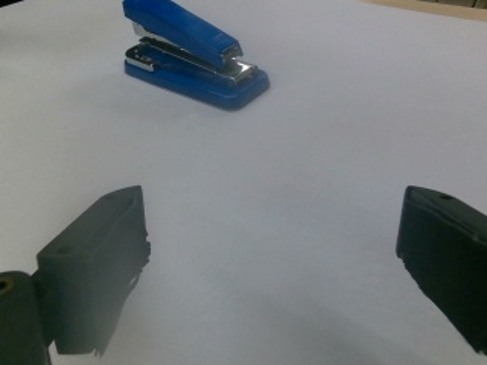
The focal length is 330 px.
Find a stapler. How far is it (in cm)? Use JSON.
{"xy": [181, 58], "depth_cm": 25.8}
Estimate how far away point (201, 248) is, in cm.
15.9
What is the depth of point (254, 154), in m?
0.204
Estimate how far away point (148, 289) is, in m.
0.146
